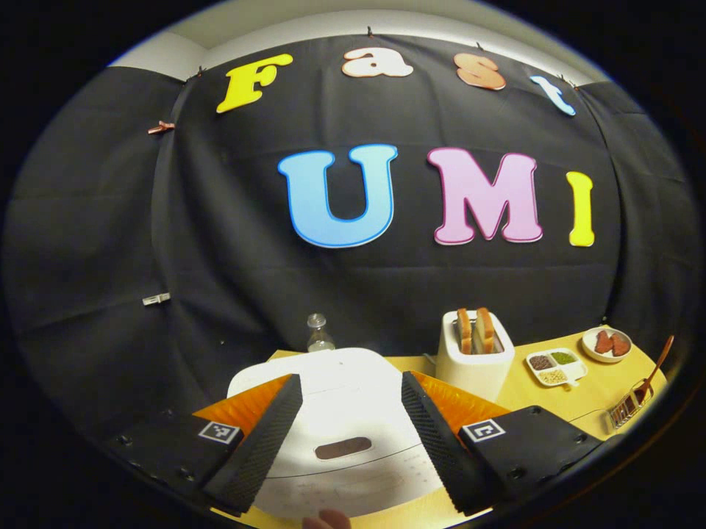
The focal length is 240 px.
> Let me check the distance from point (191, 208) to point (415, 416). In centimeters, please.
82.1 centimetres
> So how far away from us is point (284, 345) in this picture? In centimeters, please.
69.0 centimetres
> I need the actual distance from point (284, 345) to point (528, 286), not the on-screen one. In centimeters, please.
79.3 centimetres
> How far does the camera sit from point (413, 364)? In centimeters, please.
58.5 centimetres
